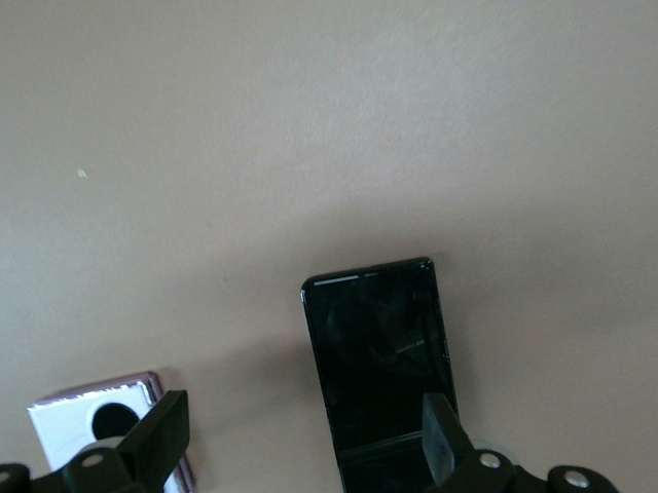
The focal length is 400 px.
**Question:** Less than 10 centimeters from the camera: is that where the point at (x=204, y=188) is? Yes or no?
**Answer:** No.

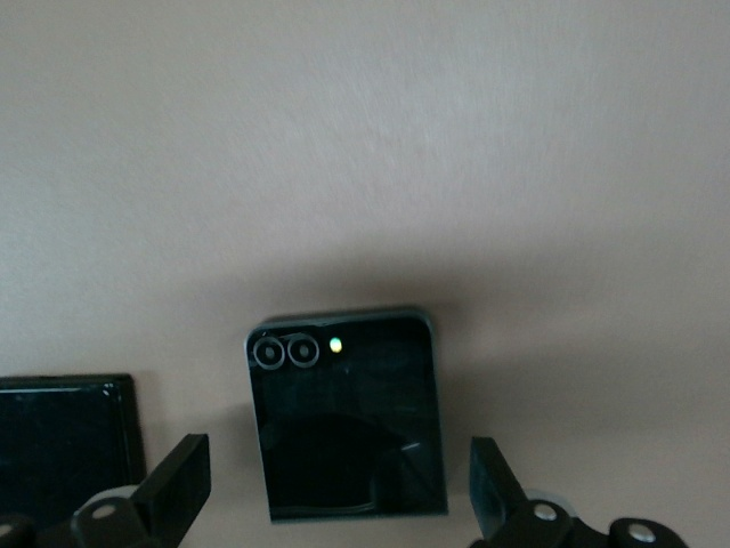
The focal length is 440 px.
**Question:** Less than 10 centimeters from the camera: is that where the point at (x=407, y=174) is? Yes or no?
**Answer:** No.

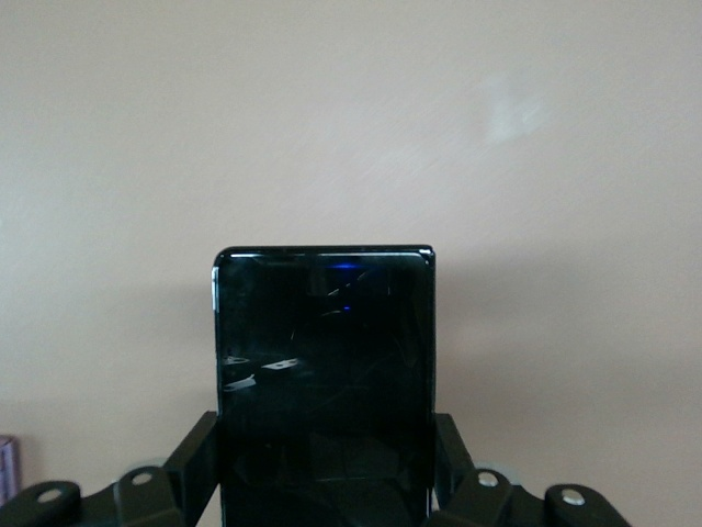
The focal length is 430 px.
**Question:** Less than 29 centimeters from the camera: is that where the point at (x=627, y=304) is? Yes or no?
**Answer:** Yes.

